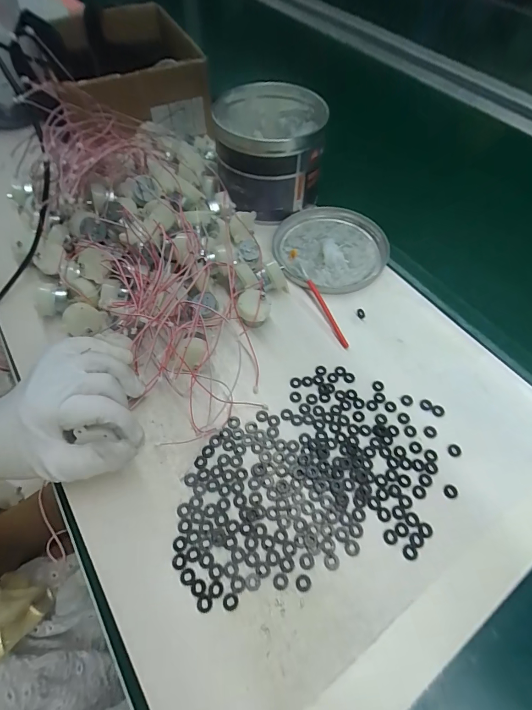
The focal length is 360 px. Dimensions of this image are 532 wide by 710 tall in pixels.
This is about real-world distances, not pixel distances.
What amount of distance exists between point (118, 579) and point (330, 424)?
193 millimetres

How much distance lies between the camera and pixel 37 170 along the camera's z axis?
1.381 ft

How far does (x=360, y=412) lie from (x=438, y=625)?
0.154m

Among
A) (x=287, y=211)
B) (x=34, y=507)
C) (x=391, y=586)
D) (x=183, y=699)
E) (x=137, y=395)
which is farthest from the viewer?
(x=287, y=211)

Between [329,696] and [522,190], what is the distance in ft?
4.087

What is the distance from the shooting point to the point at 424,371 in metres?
0.335

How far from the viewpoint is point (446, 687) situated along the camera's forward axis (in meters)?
0.222

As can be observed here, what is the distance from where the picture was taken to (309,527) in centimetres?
26.7

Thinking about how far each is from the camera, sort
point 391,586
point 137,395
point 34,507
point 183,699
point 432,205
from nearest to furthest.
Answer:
point 183,699 → point 391,586 → point 137,395 → point 34,507 → point 432,205

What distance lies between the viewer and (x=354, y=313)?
371mm

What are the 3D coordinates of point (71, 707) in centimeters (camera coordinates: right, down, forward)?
(-12.8, 23.2, 23.7)

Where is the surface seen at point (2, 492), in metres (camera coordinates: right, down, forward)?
(-0.294, 0.153, 0.399)

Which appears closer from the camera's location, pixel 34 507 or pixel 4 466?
pixel 4 466

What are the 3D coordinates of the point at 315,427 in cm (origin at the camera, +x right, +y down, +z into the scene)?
(4.3, 6.3, 30.9)

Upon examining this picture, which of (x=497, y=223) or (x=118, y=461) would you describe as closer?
(x=118, y=461)

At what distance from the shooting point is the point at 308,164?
39.8 cm

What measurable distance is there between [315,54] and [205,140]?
33.2 centimetres

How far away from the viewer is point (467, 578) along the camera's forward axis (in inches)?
9.89

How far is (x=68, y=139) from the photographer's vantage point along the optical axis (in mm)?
360

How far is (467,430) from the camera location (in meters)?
0.307

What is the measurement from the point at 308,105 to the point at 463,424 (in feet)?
1.285

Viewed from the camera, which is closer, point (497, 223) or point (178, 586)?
point (178, 586)

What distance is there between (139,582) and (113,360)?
164mm
